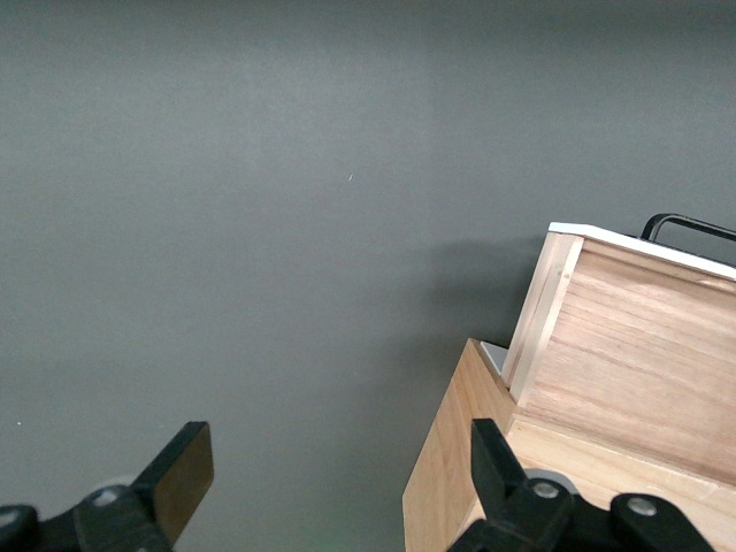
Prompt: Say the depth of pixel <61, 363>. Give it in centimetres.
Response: ~60.8cm

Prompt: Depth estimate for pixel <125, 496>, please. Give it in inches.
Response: ~4.2in

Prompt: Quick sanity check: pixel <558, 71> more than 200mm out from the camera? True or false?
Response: True

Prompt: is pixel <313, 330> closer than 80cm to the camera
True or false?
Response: True

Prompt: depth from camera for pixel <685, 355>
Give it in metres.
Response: ~0.459m

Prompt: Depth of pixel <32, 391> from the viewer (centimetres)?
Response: ~61.9cm

